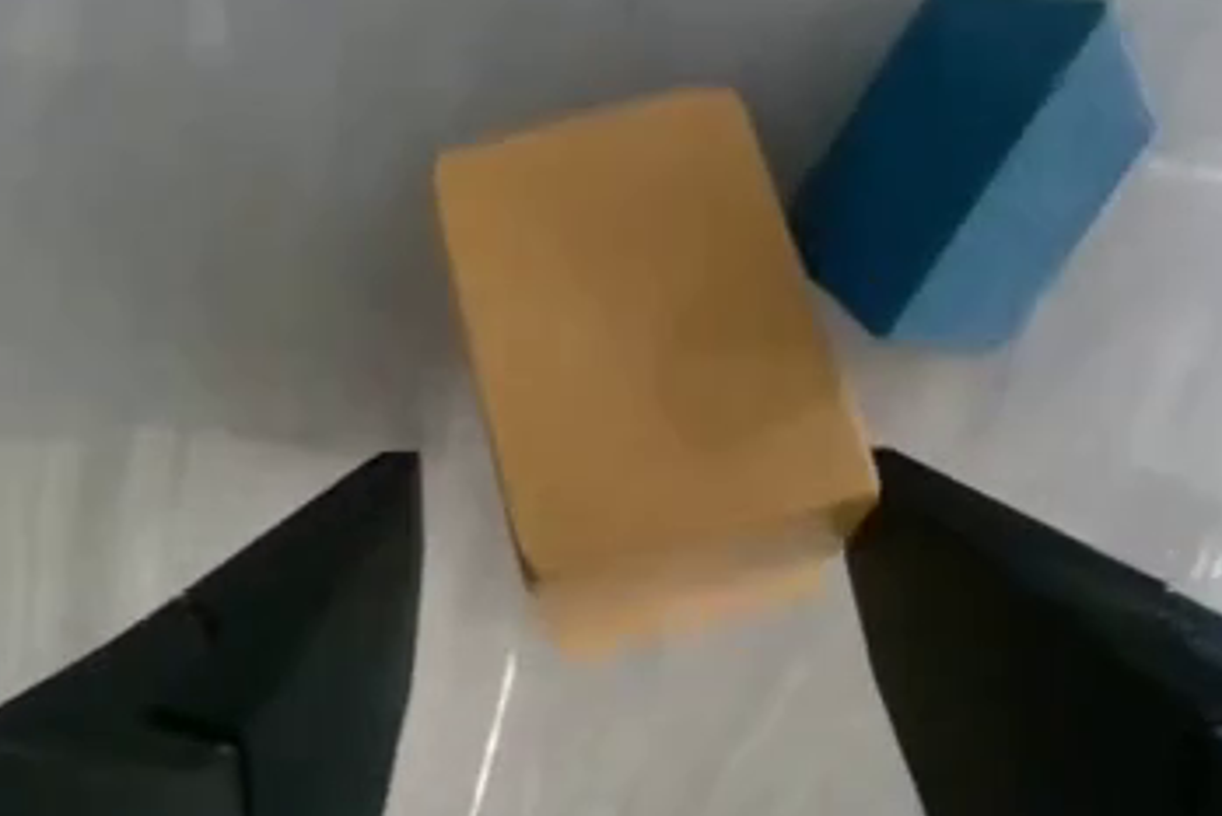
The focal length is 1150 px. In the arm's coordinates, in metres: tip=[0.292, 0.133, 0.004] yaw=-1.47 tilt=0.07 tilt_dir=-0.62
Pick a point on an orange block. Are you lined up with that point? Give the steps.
Orange block: at (646, 362)
Going straight down, the gripper lands at: (664, 511)
Error right in the image ≈ -0.005 m
Error up in the image ≈ 0.022 m
Image right, in the arm's axes = (cos(yaw), sin(yaw)) = (cos(-1.47), sin(-1.47)) = (0.101, -0.995)
Image up, in the arm's axes = (-sin(yaw), cos(yaw)) = (0.995, 0.101)
Move = error right × image right + error up × image up = -0.005 × (0.101, -0.995) + 0.022 × (0.995, 0.101) = (0.021, 0.007) m
New position = tip + move = (0.292, 0.133) + (0.021, 0.007) = (0.313, 0.140) m
Distance to move = √(0.021² + 0.007²) = 0.022 m
Lined up (within 0.02 m)? 0.022 ≥ 0.02, so no
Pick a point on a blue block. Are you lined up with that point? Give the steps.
Blue block: at (975, 159)
Going straight down, the gripper lands at: (664, 511)
Error right in the image ≈ 0.025 m
Error up in the image ≈ 0.035 m
Image right, in the arm's axes = (cos(yaw), sin(yaw)) = (cos(-1.47), sin(-1.47)) = (0.101, -0.995)
Image up, in the arm's axes = (-sin(yaw), cos(yaw)) = (0.995, 0.101)
Move = error right × image right + error up × image up = 0.025 × (0.101, -0.995) + 0.035 × (0.995, 0.101) = (0.037, -0.021) m
New position = tip + move = (0.292, 0.133) + (0.037, -0.021) = (0.329, 0.112) m
Distance to move = √(0.037² + (-0.021)²) = 0.043 m
Lined up (within 0.02 m)? 0.043 ≥ 0.02, so no
